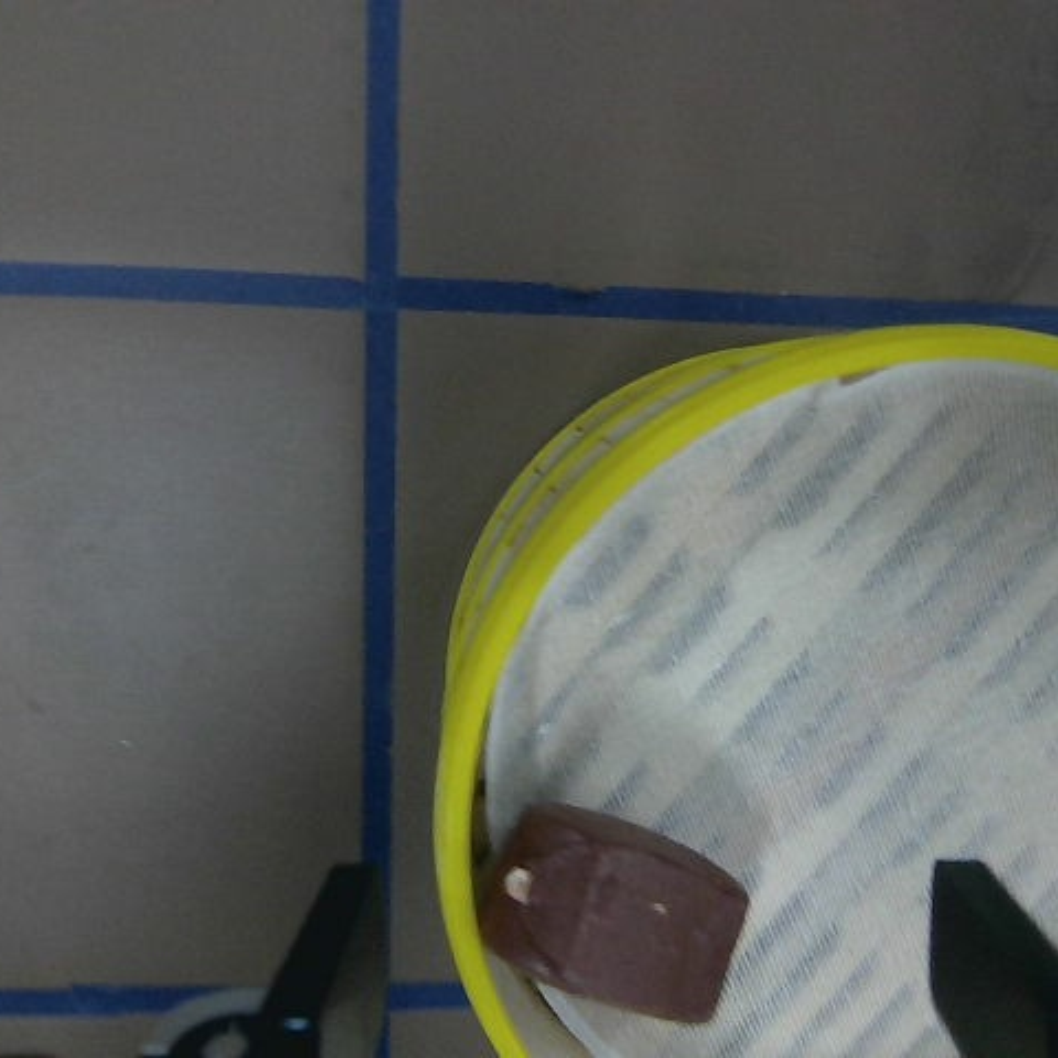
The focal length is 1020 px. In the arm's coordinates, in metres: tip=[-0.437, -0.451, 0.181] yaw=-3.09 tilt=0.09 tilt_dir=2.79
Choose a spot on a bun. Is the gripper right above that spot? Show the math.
Bun: at (609, 909)
Going straight down, the gripper lands at: (589, 706)
Gap right in the image: about 0.000 m
Gap up in the image: about -0.033 m
Image right, in the arm's axes = (cos(yaw), sin(yaw)) = (cos(-3.09), sin(-3.09)) = (-0.999, -0.052)
Image up, in the arm's axes = (-sin(yaw), cos(yaw)) = (0.052, -0.999)
Move = gap right * image right + gap up * image up = 0.000 * (-0.999, -0.052) + (-0.033) * (0.052, -0.999) = (-0.002, 0.033) m
Goal = tip + move = (-0.437, -0.451) + (-0.002, 0.033) = (-0.439, -0.418) m
Length of the move = sqrt((-0.002)^2 + 0.033^2) = 0.033 m
Lined up (within 0.02 m)? 0.033 >= 0.02, so no
